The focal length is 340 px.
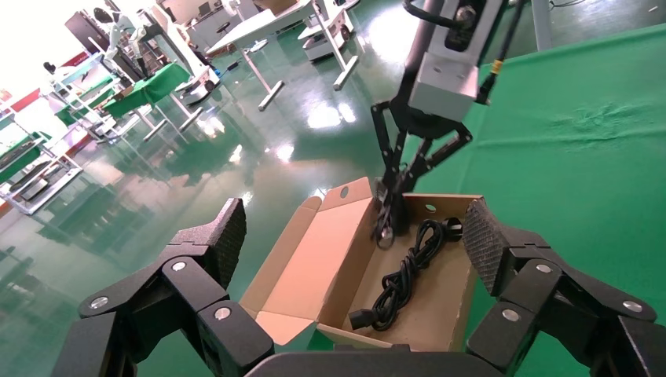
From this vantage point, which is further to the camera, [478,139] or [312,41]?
[312,41]

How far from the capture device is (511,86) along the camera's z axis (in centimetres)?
67.8

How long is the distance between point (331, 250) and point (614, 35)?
670 millimetres

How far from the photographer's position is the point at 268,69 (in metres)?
4.365

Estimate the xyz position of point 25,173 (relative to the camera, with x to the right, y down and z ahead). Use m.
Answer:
(-4.665, -0.293, 5.123)

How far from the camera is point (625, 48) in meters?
0.607

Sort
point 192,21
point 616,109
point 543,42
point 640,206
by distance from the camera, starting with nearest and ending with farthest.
point 640,206 → point 616,109 → point 543,42 → point 192,21

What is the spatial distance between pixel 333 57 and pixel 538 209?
343.5cm

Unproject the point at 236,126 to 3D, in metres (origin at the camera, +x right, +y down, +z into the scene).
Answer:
(-1.005, -0.676, 3.512)

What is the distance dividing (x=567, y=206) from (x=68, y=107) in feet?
22.485

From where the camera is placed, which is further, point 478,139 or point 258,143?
point 258,143

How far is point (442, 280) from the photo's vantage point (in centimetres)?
47.2

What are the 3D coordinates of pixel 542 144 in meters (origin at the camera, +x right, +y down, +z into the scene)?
(0.336, -0.077, 0.547)

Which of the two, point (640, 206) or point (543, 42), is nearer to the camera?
point (640, 206)

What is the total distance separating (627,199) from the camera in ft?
1.401

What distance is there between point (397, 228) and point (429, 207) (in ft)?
0.197

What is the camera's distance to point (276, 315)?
573 millimetres

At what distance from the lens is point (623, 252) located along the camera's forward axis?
1.281 feet

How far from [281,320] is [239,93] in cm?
410.4

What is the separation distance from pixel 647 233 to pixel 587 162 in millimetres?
131

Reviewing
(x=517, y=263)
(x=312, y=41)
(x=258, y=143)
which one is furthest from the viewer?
(x=312, y=41)

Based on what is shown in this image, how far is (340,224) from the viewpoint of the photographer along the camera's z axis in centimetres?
62.8

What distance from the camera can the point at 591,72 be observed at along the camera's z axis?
603mm
